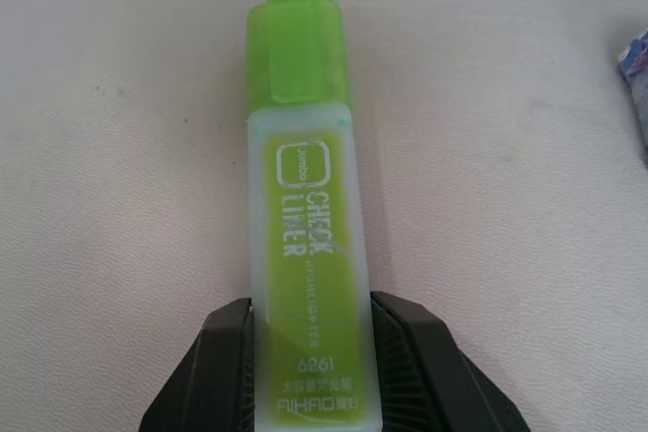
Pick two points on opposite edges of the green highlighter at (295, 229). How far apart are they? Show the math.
Physical span ≈ 2.3 cm
Edges: (251, 231), (362, 228)
Span in pixels = sqrt((362 - 251)^2 + (231 - 228)^2) = 111 px
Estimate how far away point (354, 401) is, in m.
0.083
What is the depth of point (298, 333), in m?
0.086
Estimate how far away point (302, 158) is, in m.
0.096
